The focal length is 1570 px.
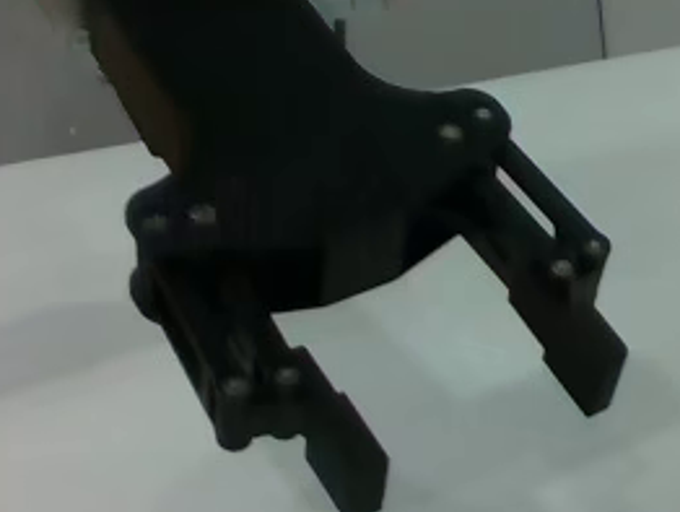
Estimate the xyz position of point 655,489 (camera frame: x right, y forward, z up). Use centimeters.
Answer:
(8.8, 43.1, -6.5)

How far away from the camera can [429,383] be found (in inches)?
19.99

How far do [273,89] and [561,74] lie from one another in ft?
1.468

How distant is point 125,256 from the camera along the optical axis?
638 millimetres

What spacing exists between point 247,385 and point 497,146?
0.257 feet

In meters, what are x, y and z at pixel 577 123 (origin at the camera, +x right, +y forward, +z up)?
(0.107, 0.703, 0.060)

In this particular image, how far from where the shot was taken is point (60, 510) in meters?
0.471

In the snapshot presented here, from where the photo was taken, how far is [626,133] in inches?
26.86

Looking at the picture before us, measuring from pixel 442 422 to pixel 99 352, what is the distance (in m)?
0.140

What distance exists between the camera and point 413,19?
200.5cm

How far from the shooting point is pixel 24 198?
2.335 ft

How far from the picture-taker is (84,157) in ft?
2.466

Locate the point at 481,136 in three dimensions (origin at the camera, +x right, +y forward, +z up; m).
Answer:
(0.031, 0.343, 0.026)

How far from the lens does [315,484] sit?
0.461m

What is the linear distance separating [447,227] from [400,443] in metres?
0.139

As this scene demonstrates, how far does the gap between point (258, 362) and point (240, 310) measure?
0.013m

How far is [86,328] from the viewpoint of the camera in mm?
582

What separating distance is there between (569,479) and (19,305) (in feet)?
0.827
